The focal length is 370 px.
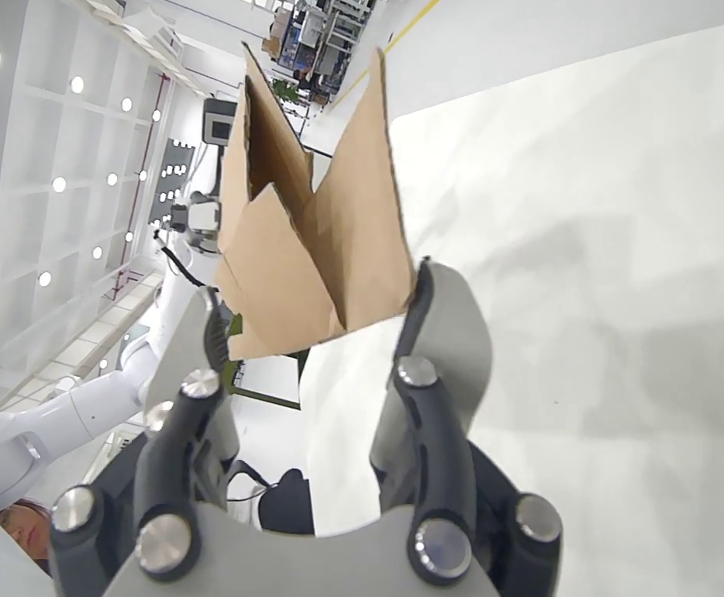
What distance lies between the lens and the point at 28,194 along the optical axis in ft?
13.308

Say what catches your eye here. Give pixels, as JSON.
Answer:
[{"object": "carton", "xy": [308, 243]}]

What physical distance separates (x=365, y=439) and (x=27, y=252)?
19.687 ft

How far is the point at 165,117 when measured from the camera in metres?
5.749

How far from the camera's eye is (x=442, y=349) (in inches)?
3.47

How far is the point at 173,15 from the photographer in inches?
160.82

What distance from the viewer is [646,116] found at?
198 millimetres

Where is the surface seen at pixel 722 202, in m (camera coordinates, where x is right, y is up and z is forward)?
(0.154, 0.041, 0.157)

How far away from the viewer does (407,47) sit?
109.68 inches

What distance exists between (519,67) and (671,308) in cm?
164.5

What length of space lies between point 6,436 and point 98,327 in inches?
251.82

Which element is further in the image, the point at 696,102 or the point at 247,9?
the point at 247,9

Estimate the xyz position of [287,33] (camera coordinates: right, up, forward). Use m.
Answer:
(-0.902, 3.292, 4.212)

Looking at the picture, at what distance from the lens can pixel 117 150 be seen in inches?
209.10

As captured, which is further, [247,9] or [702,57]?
[247,9]

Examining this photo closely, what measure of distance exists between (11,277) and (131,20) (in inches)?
143.36

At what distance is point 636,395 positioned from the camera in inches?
6.90

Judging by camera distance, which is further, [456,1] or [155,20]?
[155,20]
